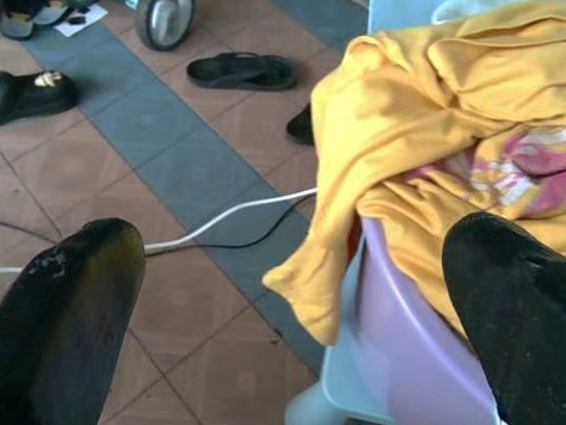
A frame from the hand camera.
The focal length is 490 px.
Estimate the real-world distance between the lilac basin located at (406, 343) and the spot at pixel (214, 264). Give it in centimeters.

69.2 cm.

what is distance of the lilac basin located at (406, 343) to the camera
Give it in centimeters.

27.1 cm.

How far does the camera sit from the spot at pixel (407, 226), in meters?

0.254 m.

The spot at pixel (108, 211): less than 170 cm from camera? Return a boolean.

True

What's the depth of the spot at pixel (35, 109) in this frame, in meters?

1.066 m.

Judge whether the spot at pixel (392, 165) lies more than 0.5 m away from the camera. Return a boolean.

False

